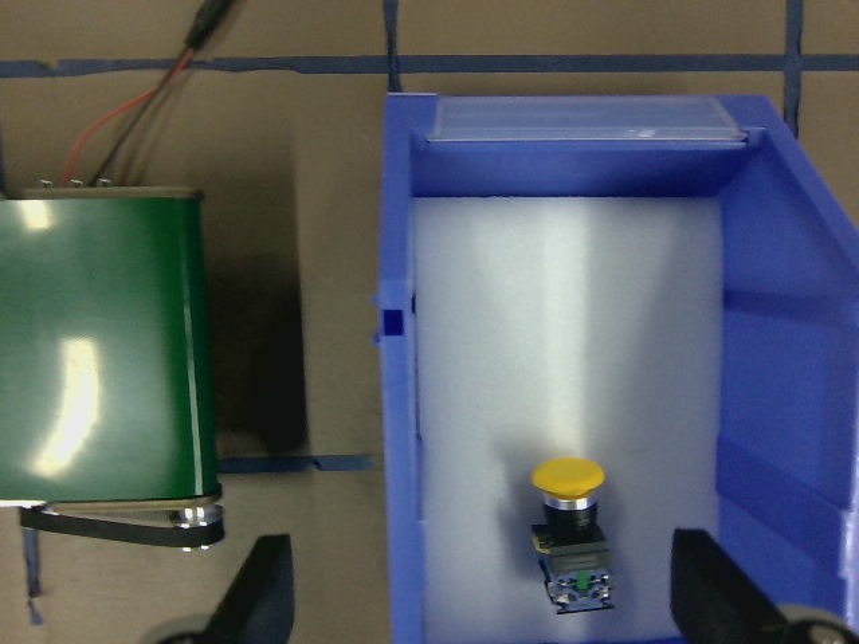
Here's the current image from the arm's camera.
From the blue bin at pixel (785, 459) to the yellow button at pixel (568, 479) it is 0.105 meters.
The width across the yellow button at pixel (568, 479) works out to 0.038 meters.
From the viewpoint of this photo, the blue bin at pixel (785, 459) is 0.299 meters away.
